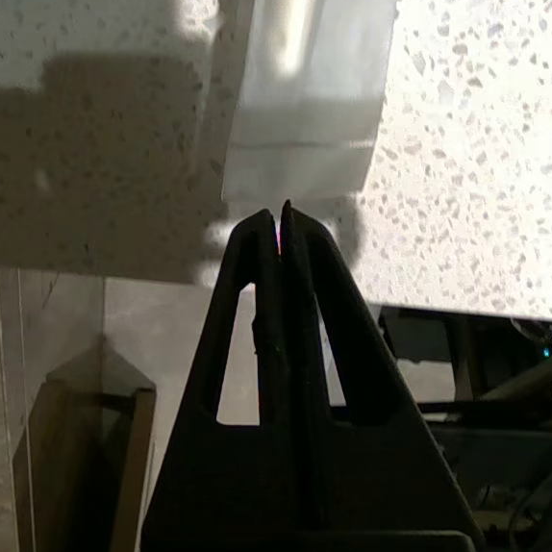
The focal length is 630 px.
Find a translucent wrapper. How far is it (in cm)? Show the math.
Location: (305, 127)
Edges: (249, 43), (386, 66)
Apparent size = √((386 − 249)² + (66 − 43)²) = 139 px
True size ≈ 3.5 cm
Depth = focal length × true size ÷ apparent size = 630 × 3.5 ÷ 139 = 15.9 cm
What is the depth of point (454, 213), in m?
0.223
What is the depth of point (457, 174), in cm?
21.6
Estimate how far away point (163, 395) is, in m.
1.290
